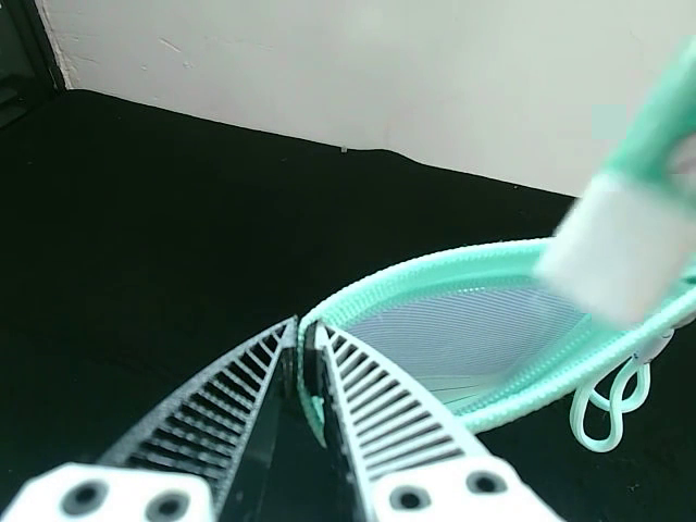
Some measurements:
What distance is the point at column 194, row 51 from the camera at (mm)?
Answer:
Approx. 476mm.
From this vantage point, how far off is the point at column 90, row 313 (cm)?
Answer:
Approx. 35.3cm.
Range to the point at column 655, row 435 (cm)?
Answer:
Approx. 31.1cm.
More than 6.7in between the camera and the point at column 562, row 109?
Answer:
Yes.
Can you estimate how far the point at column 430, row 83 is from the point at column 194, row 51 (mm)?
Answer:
Approx. 230mm.
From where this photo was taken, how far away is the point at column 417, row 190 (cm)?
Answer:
Approx. 47.5cm.
